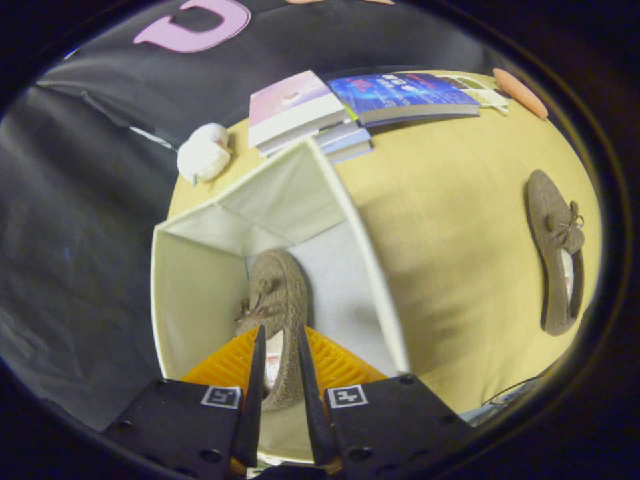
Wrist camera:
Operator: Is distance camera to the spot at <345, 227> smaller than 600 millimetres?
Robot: yes
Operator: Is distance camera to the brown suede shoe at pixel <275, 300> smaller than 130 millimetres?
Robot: no
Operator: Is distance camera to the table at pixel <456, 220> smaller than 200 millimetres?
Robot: no
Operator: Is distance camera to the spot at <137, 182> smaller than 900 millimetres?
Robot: yes
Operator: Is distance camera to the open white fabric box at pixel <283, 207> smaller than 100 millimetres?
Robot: no
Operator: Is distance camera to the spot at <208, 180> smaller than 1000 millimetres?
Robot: yes
